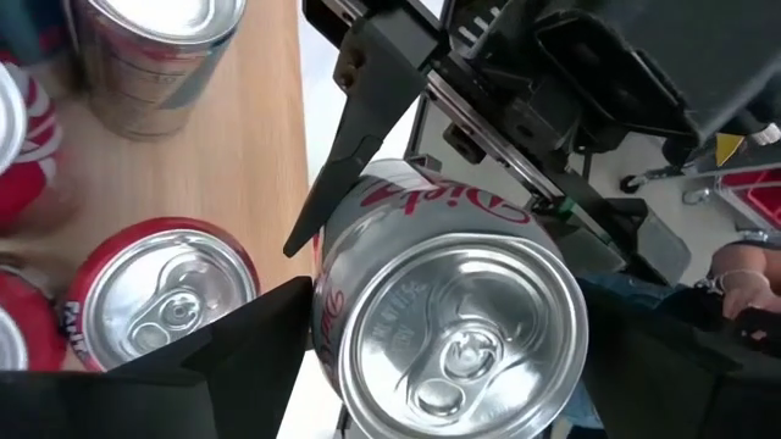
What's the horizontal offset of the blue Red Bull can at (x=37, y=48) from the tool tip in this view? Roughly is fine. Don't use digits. Left: fifteen centimetres
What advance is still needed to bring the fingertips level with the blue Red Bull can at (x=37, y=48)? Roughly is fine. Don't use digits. Seven centimetres
